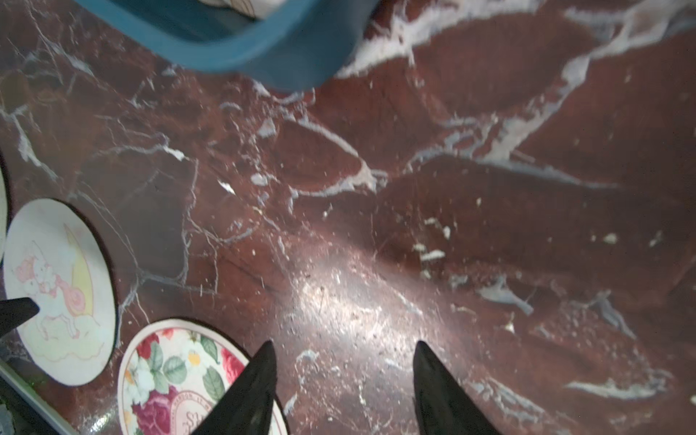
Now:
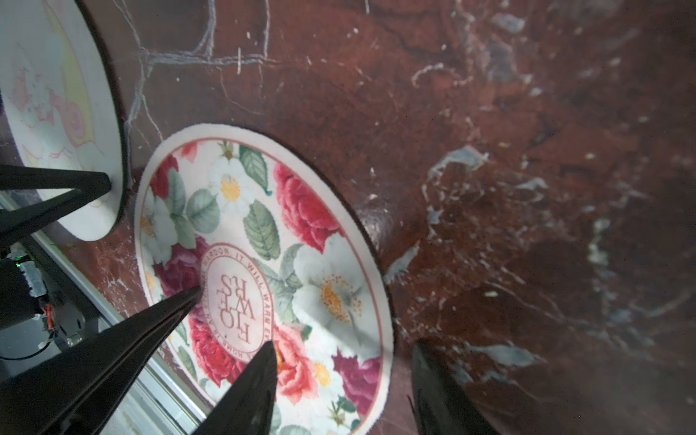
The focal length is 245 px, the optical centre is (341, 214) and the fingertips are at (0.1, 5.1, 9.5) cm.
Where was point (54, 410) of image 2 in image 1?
out of view
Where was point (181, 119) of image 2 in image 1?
[163, 312]
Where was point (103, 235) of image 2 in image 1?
[89, 381]
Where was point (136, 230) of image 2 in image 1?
[120, 378]
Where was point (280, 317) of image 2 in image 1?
out of view
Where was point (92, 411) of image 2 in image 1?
out of view
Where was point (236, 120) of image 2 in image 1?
[198, 319]
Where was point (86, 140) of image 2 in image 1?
[84, 313]
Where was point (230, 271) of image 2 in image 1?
[192, 409]
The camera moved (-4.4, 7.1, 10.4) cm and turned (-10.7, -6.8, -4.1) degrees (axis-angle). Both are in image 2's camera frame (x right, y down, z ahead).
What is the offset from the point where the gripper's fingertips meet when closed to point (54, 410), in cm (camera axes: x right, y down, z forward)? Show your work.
Same point in image 1: out of view, so can't triangulate
Depth ≈ 8.0 cm
Right of the camera ≈ -9.4 cm
Down from the camera ≈ 6.0 cm
From the fingertips = (right, down, depth) − fingertips = (-9.4, 6.0, 8.0) − (0.1, 5.1, 9.5) = (-9.5, 0.9, -1.5) cm
Would closing now pinch that exact spot? no
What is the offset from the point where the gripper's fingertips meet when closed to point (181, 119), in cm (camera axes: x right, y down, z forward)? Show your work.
Same point in image 1: (163, 312)
Lens distortion: small, but non-square pixels can throw off triangulation
Depth ≈ 12.6 cm
Right of the camera ≈ -8.2 cm
Down from the camera ≈ -4.6 cm
From the fingertips = (right, down, depth) − fingertips = (-8.2, -4.6, 12.6) − (0.1, 5.1, 9.5) = (-8.3, -9.7, 3.1) cm
Would closing now pinch that exact spot? no
